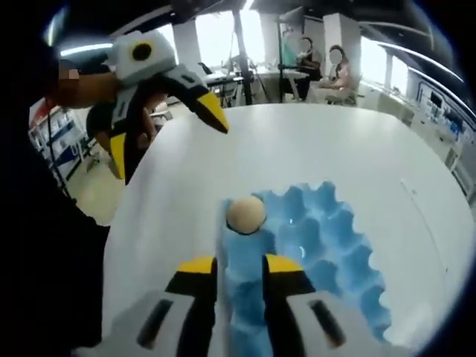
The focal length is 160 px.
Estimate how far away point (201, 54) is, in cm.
280.5
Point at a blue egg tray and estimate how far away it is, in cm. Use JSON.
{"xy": [306, 228], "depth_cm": 14.5}
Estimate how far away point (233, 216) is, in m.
0.15
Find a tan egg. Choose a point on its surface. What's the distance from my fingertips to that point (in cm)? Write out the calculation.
Where the fingertips would meet: at (253, 246), depth ≈ 12.8 cm
Tan egg: at (245, 213), depth ≈ 14.6 cm
Forward = object depth − fingertip depth = 14.6 − 12.8 = 1.8 cm
Right of the fingertips ≈ -0.6 cm
Down from the fingertips ≈ -2.6 cm
Distance = √(forward² + right² + down²) = √(1.8² + (-0.6)² + (-2.6)²) = 3.2 cm
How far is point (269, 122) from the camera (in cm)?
39.8
